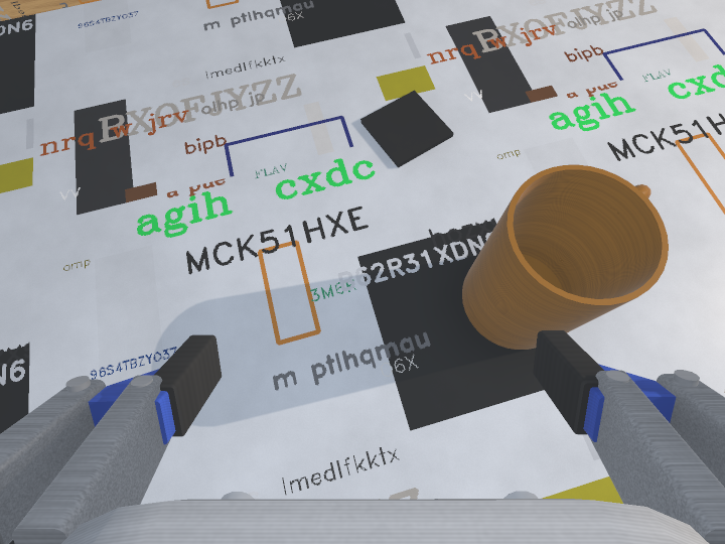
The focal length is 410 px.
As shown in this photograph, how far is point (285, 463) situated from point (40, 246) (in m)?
0.27

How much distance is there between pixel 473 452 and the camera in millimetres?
269

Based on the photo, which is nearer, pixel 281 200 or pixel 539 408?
pixel 539 408

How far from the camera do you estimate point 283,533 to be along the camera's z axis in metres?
0.04

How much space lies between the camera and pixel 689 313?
0.982ft

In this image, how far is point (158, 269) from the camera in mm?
322

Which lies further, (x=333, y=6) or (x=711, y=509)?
(x=333, y=6)

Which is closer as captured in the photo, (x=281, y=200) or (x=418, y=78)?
(x=281, y=200)

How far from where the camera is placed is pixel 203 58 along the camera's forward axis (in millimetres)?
403

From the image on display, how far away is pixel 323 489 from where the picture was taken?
264 mm

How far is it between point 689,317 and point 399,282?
212 mm

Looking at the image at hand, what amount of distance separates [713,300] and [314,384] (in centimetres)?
29.9

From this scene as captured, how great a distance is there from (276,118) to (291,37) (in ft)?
0.33

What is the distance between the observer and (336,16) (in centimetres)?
42.0

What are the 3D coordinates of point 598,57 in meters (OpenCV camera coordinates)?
(0.226, -0.205, 0.391)

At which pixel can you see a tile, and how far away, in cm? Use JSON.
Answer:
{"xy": [406, 128], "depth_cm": 36.0}

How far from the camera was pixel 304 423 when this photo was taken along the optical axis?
0.28m

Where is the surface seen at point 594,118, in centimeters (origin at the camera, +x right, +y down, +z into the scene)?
(20.7, -13.7, 36.5)

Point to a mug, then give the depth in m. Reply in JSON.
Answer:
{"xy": [570, 249], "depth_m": 0.277}
